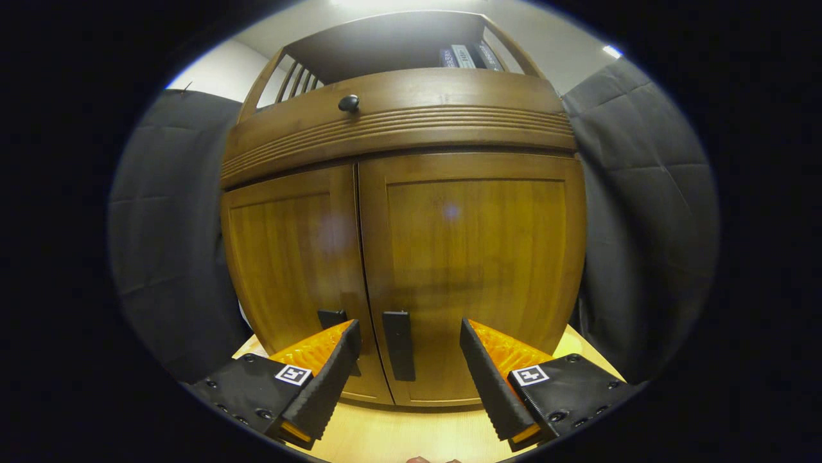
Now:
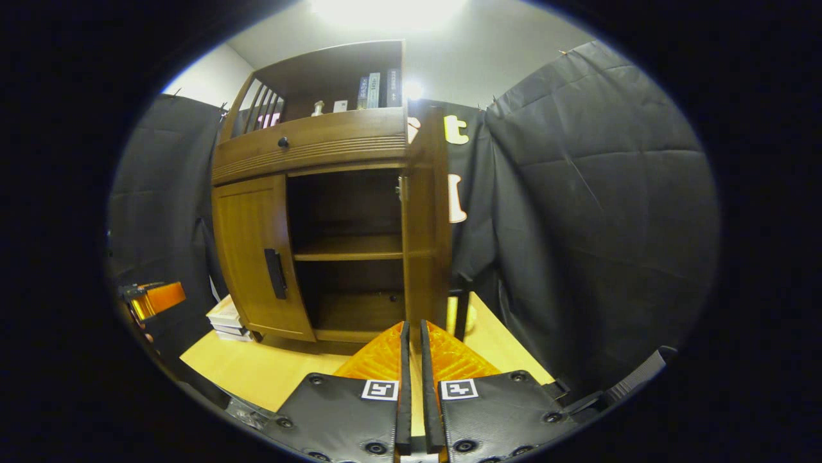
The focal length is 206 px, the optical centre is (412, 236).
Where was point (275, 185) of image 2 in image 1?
[335, 183]
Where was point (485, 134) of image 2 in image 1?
hidden
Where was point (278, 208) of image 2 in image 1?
[344, 228]
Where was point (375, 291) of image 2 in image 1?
hidden
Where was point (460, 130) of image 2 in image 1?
hidden
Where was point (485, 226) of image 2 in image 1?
hidden
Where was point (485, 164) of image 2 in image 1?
hidden
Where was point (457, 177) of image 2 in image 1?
hidden
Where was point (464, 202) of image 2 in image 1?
hidden
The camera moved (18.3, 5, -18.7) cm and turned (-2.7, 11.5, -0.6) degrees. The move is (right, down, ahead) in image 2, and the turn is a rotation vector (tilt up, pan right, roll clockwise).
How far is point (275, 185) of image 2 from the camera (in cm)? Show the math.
Same point in image 1: (335, 183)
Lens distortion: too large to triangulate
Estimated depth ≈ 37.9 cm
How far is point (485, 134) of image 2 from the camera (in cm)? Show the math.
Same point in image 1: hidden, so can't triangulate
Estimated depth ≈ 106.5 cm
